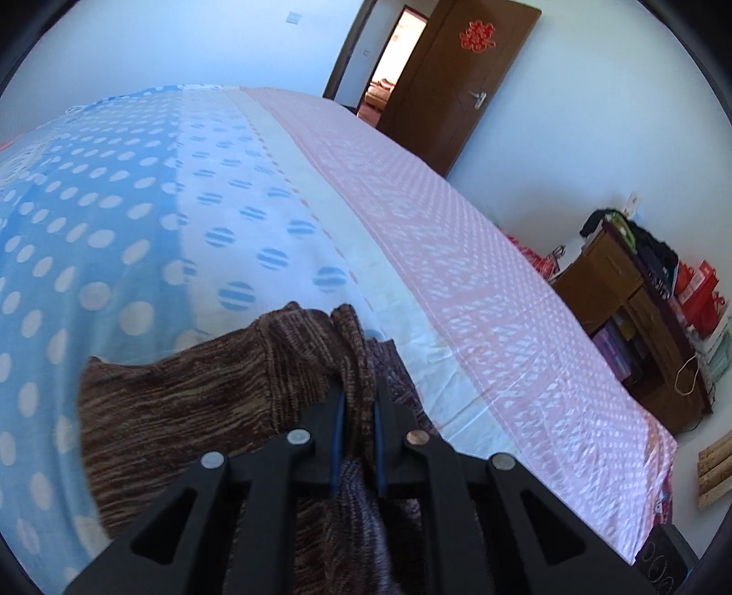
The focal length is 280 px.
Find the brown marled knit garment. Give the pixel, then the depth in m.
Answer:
[206, 403], 0.134 m

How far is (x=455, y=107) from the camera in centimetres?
165.0

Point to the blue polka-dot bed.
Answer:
(115,206)

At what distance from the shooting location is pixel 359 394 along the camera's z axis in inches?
4.22

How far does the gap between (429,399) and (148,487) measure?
218 millimetres

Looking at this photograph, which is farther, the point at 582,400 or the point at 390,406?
the point at 582,400

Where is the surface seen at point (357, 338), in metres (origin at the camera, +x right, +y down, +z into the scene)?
(0.000, 0.012, 0.128)

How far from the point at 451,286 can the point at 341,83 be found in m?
3.831

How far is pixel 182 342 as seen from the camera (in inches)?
6.79

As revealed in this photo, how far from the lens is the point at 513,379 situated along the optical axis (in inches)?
10.63

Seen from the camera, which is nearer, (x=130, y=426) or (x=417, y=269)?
(x=130, y=426)

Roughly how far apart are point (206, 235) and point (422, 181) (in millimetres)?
472

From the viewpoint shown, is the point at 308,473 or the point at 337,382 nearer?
the point at 308,473

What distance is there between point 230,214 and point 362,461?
0.273 m

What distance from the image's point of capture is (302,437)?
74 millimetres

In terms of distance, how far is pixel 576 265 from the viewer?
1006 millimetres

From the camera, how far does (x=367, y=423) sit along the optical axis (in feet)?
0.329

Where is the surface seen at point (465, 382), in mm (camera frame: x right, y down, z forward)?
(103, 67, 248)

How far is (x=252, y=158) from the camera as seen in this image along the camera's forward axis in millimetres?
362
